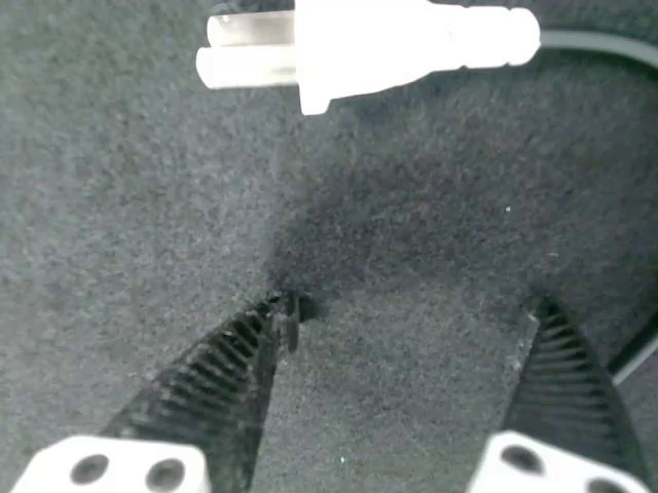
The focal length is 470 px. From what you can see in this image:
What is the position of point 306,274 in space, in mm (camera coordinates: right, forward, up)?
(-4, 112, -8)

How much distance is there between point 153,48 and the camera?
0.293 ft

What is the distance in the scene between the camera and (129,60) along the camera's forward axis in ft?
0.297

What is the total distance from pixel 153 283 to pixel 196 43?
5.8 cm

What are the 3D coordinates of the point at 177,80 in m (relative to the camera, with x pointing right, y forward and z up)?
(-0.029, 0.092, 0.031)

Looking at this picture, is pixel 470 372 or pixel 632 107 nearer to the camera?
pixel 632 107

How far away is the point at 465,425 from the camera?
135 millimetres

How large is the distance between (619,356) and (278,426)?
0.310 feet

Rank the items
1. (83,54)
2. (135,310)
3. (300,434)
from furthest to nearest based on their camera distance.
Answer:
1. (300,434)
2. (135,310)
3. (83,54)

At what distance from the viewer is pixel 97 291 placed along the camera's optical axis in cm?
11.7

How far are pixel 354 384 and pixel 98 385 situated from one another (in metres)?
0.073

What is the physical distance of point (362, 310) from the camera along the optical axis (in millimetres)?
117

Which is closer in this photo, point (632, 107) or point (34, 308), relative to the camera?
point (632, 107)

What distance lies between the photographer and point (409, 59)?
2.92 inches

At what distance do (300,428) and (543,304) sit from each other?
77mm

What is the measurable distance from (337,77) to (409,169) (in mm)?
32

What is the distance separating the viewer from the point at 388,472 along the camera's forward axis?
0.146 metres

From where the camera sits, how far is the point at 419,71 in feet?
0.253

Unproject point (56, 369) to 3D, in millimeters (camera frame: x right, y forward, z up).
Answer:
(-75, 131, -36)

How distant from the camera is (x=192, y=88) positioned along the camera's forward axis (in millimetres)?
93

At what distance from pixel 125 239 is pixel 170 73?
0.134 ft

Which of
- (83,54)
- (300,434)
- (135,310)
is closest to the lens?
(83,54)

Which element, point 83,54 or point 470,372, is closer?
point 83,54
